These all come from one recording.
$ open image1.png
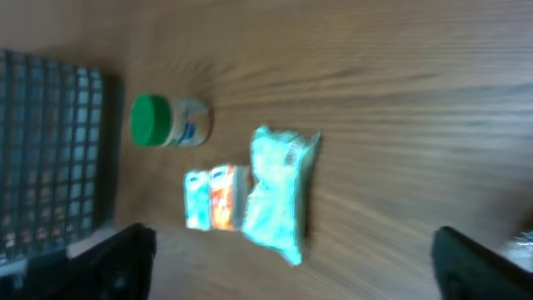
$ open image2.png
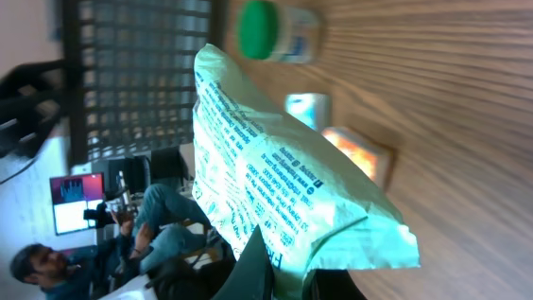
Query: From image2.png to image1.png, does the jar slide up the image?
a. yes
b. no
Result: b
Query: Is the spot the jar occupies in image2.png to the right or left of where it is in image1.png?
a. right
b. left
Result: a
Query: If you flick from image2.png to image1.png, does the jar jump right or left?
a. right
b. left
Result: b
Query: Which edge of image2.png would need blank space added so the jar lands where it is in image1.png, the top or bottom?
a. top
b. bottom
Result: a
